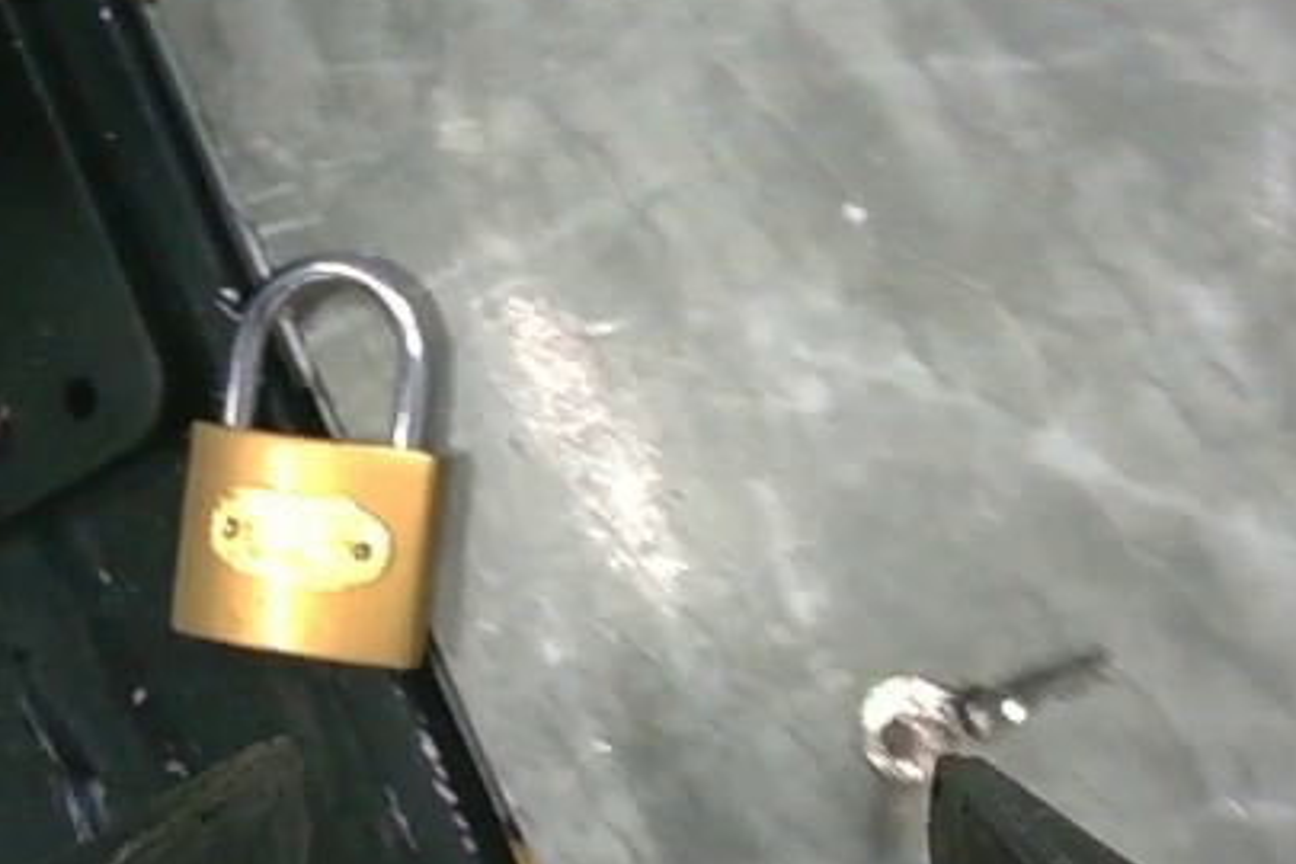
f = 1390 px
To get the tiny silvery-grey metal key near (x=932, y=721) more centred, should the arm rotate the camera a bit right?
Answer: yes
To get the tiny silvery-grey metal key near (x=932, y=721) sliding toward the brass padlock, which side of it do I hit, right or left, camera view?
Answer: right
